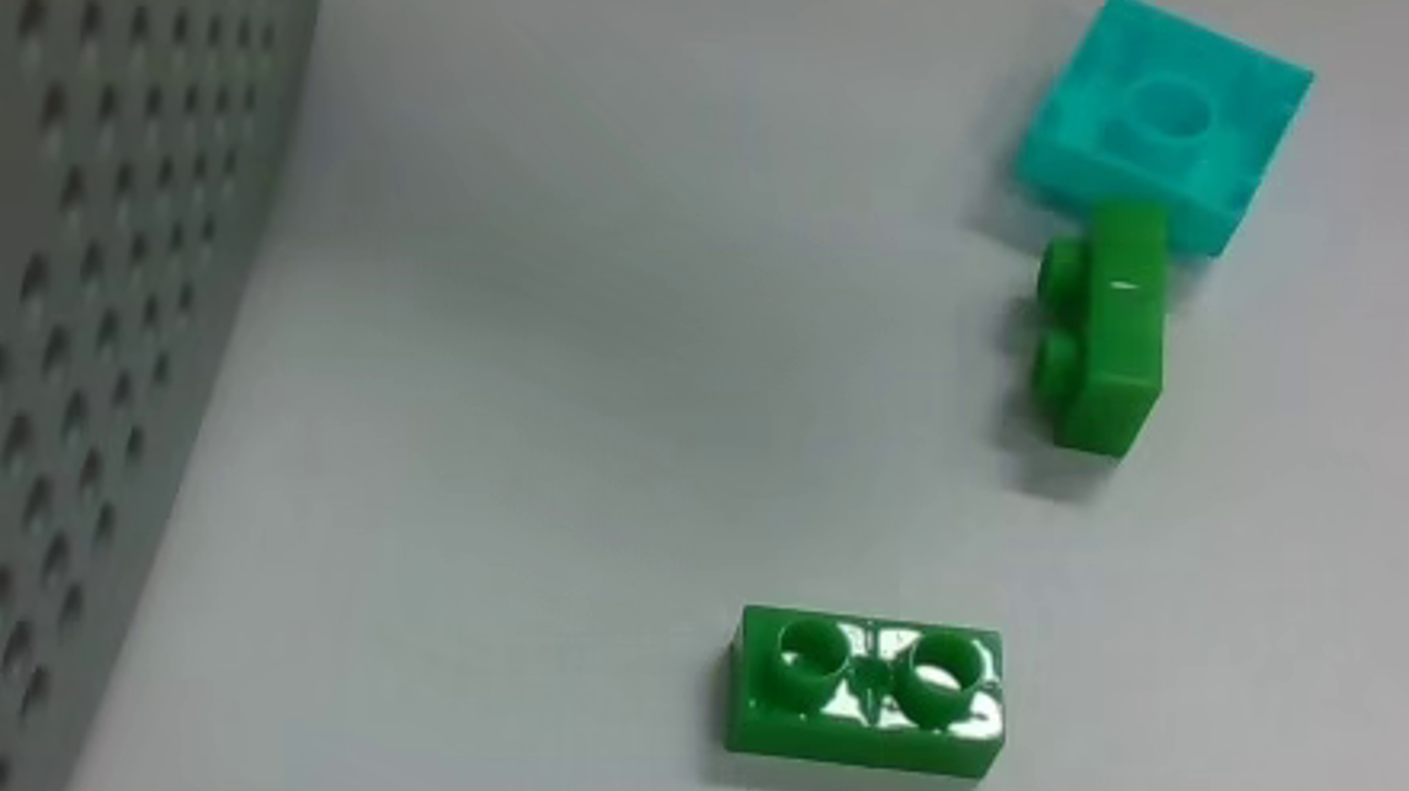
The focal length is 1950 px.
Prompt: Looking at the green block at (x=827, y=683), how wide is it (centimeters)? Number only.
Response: 1.7

